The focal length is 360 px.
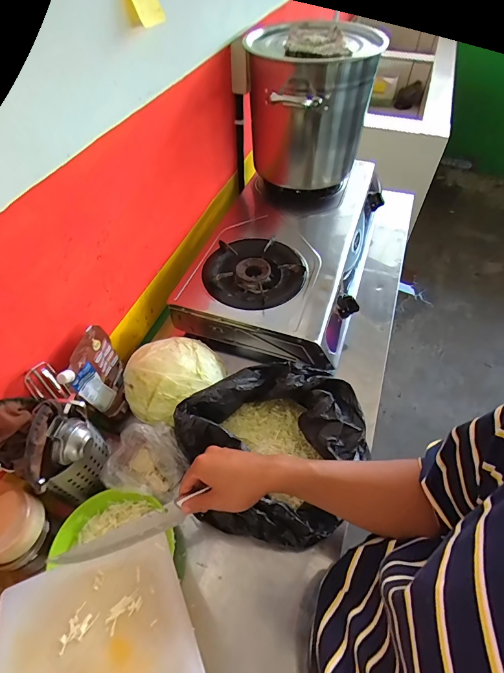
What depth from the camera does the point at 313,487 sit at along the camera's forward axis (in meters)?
0.44

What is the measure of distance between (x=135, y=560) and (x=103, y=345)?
0.34 meters

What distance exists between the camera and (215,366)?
2.237 feet

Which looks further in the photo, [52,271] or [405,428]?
[405,428]

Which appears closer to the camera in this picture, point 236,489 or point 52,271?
point 236,489

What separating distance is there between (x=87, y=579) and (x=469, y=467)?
0.47m

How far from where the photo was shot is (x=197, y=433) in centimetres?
55.7

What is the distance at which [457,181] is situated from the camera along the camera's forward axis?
2204mm

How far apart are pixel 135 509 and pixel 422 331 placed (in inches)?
64.54

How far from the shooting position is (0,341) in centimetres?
47.0

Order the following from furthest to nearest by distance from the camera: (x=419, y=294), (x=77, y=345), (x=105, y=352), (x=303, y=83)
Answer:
(x=419, y=294)
(x=303, y=83)
(x=105, y=352)
(x=77, y=345)

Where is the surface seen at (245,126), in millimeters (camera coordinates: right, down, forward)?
(-16, -532, 921)

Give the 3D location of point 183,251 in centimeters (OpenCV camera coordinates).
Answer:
(-16.6, -20.4, 87.0)

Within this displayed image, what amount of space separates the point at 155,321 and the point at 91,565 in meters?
0.49

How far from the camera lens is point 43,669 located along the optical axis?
38.3 cm

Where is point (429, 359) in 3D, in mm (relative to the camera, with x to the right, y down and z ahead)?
(829, 107, 1692)

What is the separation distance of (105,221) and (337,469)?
53.1 cm

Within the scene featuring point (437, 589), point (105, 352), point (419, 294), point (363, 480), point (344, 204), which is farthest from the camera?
point (419, 294)

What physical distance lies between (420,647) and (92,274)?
61.1 centimetres

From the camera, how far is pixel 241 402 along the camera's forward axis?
0.62 meters

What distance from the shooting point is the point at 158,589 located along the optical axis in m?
0.45

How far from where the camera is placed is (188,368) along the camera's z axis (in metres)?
0.64

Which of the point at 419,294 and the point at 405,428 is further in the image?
the point at 419,294
